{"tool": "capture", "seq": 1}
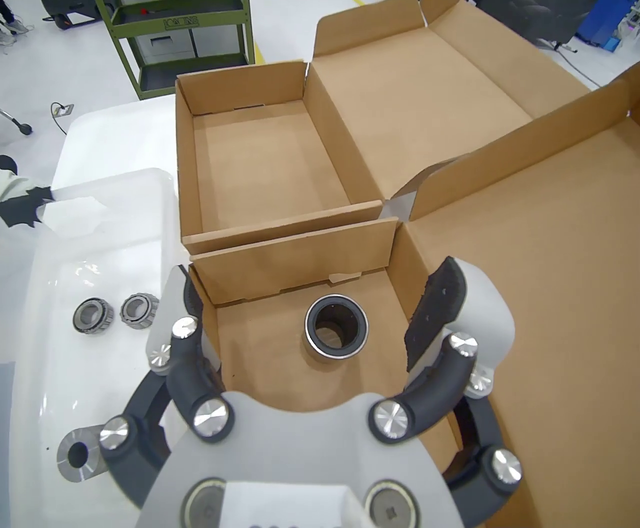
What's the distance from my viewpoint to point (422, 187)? 19.5 cm
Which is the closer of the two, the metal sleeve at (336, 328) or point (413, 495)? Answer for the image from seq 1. point (413, 495)
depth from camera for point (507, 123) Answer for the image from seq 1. 25.8 cm
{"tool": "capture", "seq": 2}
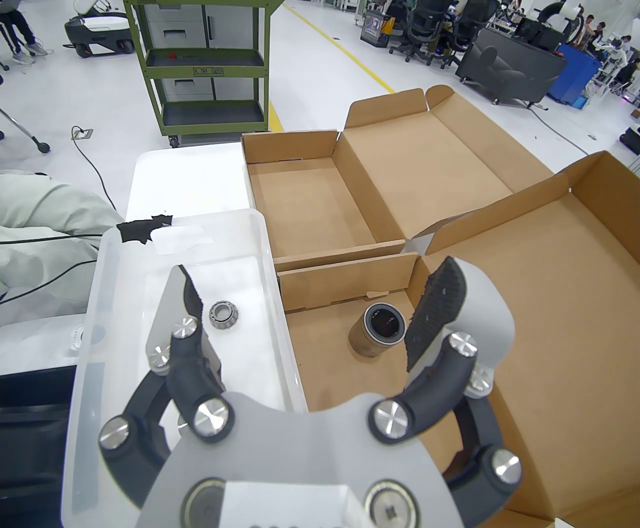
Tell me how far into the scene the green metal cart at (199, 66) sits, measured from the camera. 119.7 cm
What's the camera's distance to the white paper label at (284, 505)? 4.3 cm
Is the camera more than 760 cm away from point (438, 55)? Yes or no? no
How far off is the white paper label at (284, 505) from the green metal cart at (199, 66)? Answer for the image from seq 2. 164.4 cm
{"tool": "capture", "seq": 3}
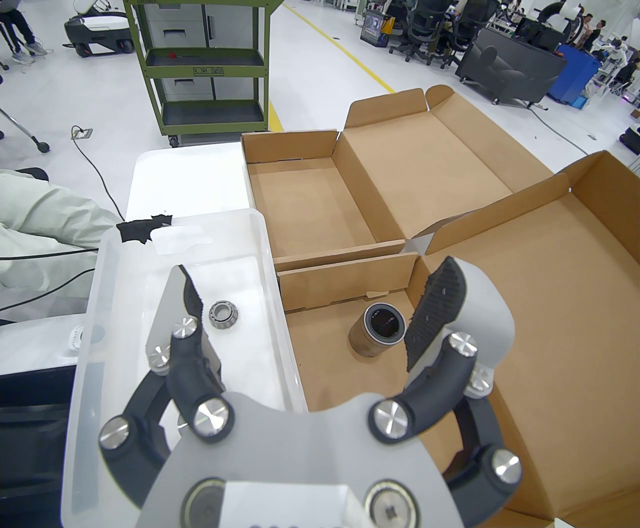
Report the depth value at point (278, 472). 4.9 cm
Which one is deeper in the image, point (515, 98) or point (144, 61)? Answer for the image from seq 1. point (144, 61)
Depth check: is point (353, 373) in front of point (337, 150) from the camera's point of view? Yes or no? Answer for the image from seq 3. yes
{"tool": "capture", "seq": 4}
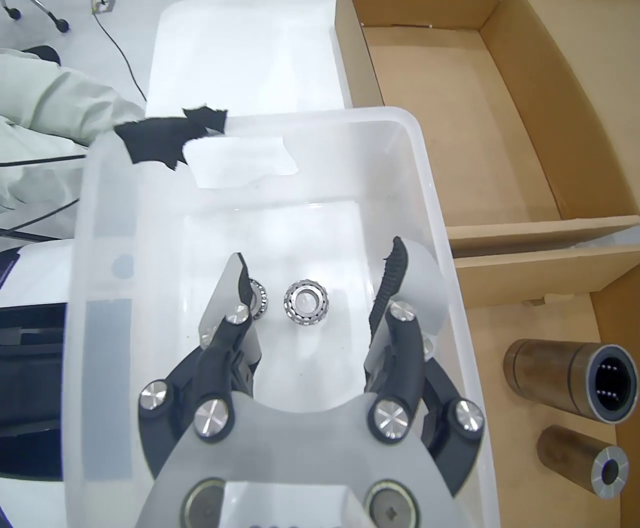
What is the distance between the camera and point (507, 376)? 18.9 cm
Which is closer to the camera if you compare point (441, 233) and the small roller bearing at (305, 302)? point (441, 233)
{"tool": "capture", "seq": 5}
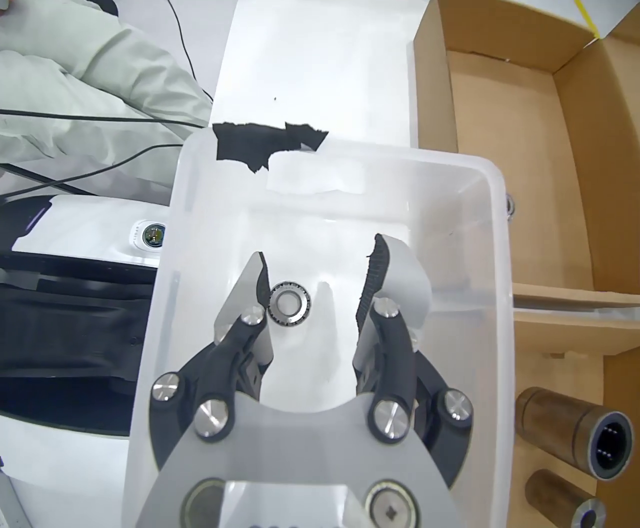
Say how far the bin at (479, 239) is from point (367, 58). 26.4 cm
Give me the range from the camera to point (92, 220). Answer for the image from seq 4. 12.4 cm
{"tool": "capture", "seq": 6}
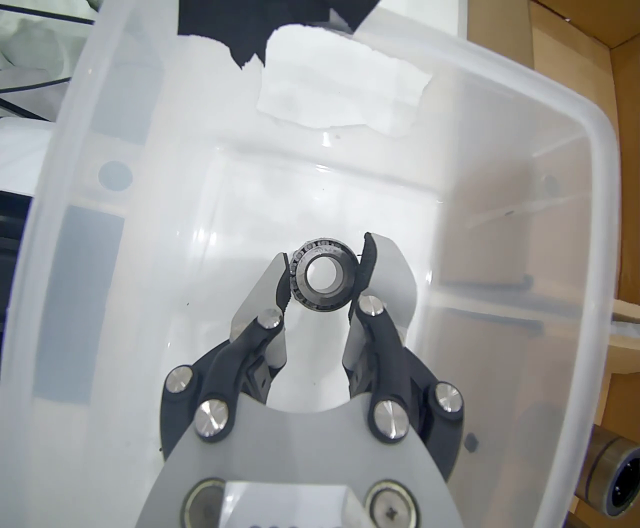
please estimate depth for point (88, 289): 14.5 cm
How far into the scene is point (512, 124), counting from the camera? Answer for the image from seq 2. 233.6 cm
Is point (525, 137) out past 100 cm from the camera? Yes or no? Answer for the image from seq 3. yes
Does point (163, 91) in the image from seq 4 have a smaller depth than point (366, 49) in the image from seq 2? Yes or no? yes
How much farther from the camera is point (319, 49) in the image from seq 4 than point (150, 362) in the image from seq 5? 16.8 cm
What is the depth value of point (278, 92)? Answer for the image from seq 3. 207.6 cm
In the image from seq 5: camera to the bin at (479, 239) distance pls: 14.6 cm
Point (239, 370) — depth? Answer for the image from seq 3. 30.0 cm
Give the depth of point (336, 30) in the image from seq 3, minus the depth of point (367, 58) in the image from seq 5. 324.9 cm
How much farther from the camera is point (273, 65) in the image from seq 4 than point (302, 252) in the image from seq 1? 4.0 cm
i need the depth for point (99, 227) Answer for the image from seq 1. 26.2 cm
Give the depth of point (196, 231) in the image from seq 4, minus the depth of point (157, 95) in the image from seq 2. -126.7 cm
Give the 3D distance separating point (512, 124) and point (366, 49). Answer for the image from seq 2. 212.8 cm
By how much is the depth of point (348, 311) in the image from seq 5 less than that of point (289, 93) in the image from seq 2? 187.7 cm
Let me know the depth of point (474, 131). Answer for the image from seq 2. 43.4 cm
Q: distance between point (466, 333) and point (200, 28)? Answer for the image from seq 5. 148.4 cm
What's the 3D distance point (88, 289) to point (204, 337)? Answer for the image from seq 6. 7.9 cm
